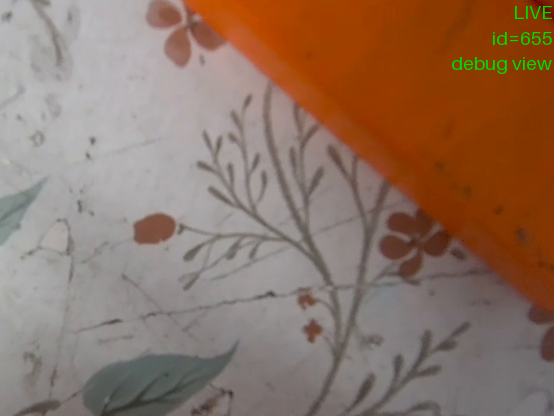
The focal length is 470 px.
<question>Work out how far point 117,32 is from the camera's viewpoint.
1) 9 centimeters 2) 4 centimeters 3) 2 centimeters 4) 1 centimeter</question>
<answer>1)</answer>
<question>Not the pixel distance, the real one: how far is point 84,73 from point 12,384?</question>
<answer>6 centimeters.</answer>
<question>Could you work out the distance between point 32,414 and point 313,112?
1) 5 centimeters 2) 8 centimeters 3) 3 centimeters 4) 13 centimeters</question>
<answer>2)</answer>
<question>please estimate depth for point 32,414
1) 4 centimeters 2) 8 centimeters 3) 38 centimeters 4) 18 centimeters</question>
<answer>2)</answer>
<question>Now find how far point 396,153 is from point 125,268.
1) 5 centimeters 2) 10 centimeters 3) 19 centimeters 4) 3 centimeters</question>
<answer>1)</answer>
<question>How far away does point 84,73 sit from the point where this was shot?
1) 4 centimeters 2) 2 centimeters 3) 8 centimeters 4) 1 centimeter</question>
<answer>3)</answer>
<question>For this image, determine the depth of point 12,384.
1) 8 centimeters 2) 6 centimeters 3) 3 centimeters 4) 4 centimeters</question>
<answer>1)</answer>
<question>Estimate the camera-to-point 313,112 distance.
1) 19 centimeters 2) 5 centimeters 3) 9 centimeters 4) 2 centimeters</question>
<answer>3)</answer>
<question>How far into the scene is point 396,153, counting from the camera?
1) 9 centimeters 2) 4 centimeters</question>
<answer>1)</answer>
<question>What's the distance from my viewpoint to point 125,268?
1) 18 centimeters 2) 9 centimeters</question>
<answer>2)</answer>
